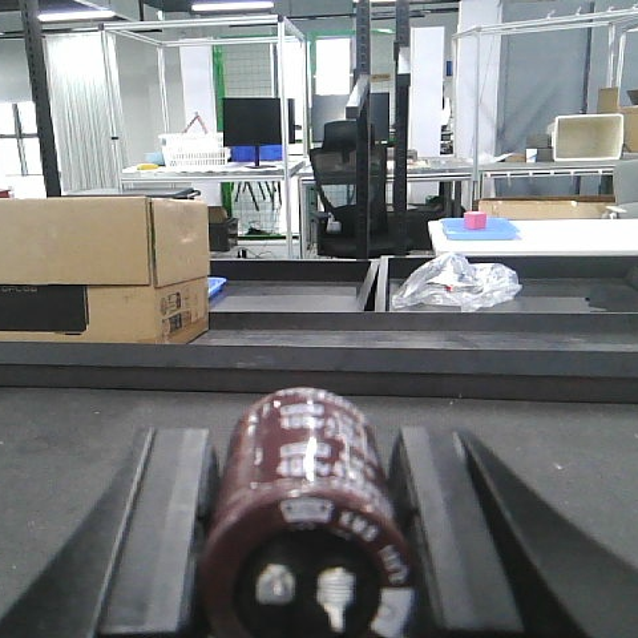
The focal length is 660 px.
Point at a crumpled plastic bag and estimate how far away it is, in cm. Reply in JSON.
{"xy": [456, 282], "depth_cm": 145.5}
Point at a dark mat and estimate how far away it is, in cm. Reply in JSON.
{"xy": [11, 479], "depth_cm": 75.5}
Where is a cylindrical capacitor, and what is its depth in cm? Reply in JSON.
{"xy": [305, 507], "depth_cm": 8.8}
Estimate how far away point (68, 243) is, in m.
0.948
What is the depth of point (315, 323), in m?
1.111
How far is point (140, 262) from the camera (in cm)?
93.9
